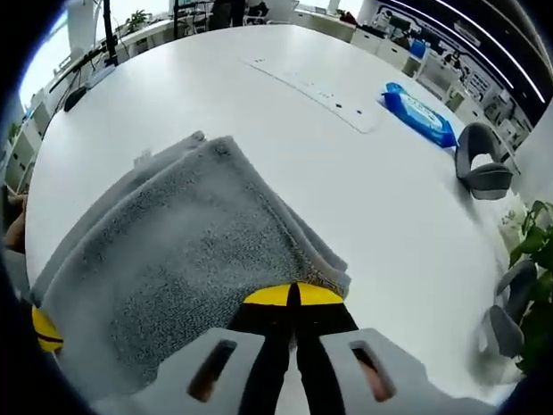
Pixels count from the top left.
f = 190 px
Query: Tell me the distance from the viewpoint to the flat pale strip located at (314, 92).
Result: Approximately 0.247 m.
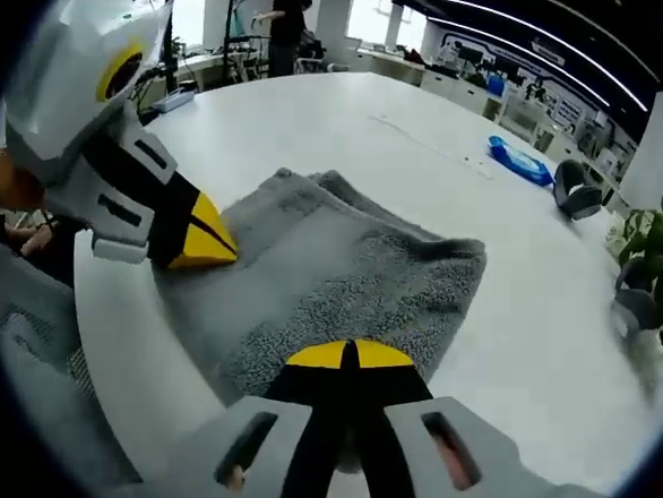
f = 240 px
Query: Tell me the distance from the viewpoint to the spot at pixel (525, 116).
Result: Approximately 1.555 m.
